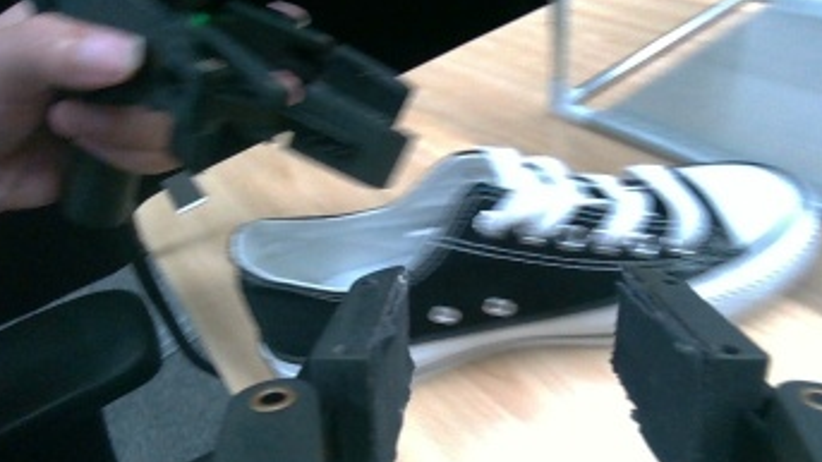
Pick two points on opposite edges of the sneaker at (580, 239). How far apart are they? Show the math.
Actual size ≈ 24.0 cm
Opposite edges: (245, 295), (810, 202)
Size in pixels = sqrt((810 - 245)^2 + (295 - 202)^2) = 573 px
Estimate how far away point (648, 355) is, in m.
0.085
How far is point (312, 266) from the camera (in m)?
0.213
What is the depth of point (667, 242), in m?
0.207
